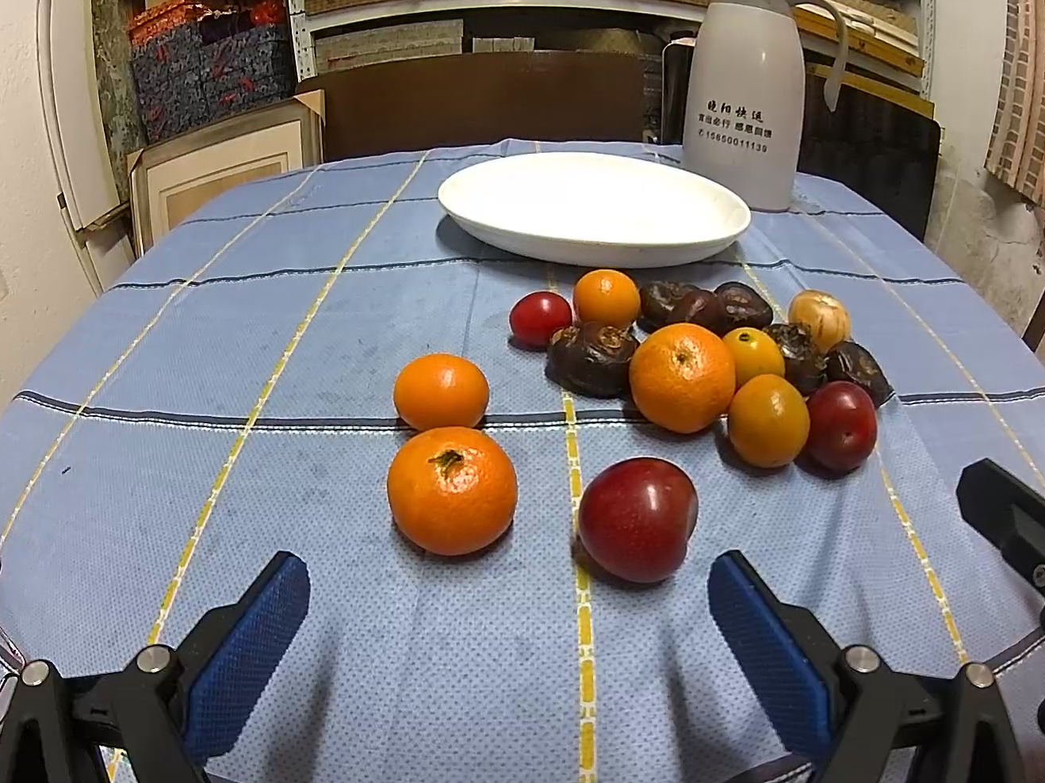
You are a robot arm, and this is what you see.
Q1. Turned upside down by a half turn, would the image show the tall white thermos jug in its right half? Format: JSON
A1. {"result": "no"}

Q2. Scanning the image from left to right, is the large orange at pixel (x=450, y=480) passed before the red apple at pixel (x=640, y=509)? Format: JSON
A2. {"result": "yes"}

Q3. Sorting the tall white thermos jug and the red apple by pixel row counted from the top, smallest first, which ends up first in the list: the tall white thermos jug or the red apple? Format: JSON
A3. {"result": "the tall white thermos jug"}

Q4. If this scene were split into depth-ordered layers for compositing, would the layer for the large orange at pixel (x=450, y=480) sit below the layer for the tall white thermos jug? Format: JSON
A4. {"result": "no"}

Q5. Which direction, right or left, would the red apple need to go to end up on the other side of the large orange at pixel (x=450, y=480) as seen by the camera? Format: JSON
A5. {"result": "left"}

Q6. A card covers exactly one half of the image, right or left. Which half must it be if the tall white thermos jug is hidden? Format: JSON
A6. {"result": "right"}

